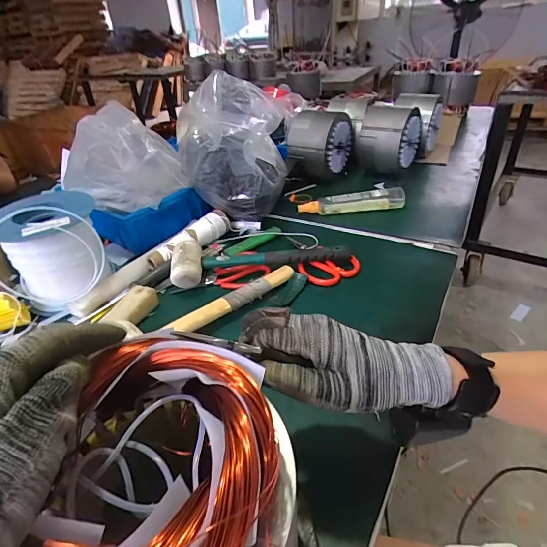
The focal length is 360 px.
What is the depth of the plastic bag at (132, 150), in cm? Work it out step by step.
Endpoints: (61, 183), (189, 184)
Actual size ≈ 22.3 cm
Size in pixels = √((189 − 61)² + (184 − 183)²) = 128 px
Depth = focal length × actual size / size in pixels = 360 × 22.3 / 128 = 62.7 cm
